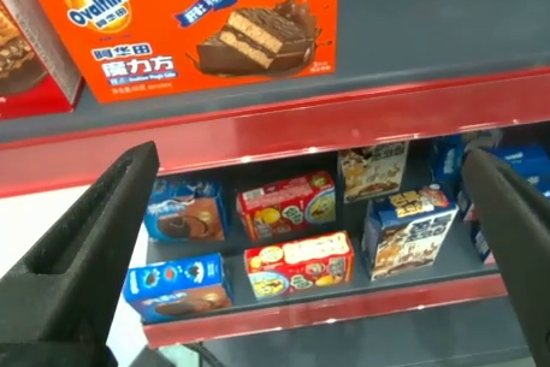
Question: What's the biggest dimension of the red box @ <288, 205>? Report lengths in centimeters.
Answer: 13.6 centimeters

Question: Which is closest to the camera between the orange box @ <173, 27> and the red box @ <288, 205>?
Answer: The orange box

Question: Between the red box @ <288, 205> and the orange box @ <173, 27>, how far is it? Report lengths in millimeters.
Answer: 366 millimeters

